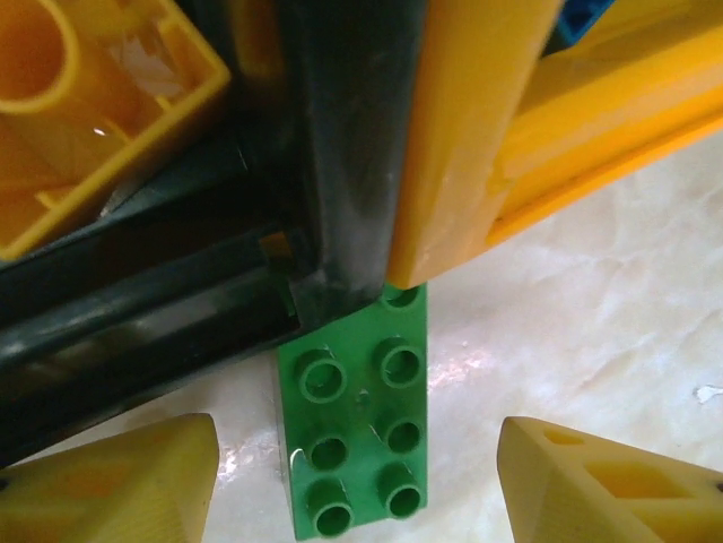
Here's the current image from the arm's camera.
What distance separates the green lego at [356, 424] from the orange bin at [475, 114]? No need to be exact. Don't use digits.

seventy millimetres

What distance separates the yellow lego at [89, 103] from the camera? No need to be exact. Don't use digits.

forty-seven millimetres

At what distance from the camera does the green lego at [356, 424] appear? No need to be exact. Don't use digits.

ninety-two millimetres

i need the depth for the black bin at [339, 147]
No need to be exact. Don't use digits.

thirty-six millimetres

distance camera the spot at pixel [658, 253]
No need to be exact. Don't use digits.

one hundred thirty-two millimetres

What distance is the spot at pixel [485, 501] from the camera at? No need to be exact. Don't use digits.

one hundred thirty-four millimetres

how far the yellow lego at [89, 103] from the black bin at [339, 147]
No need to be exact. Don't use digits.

thirty millimetres

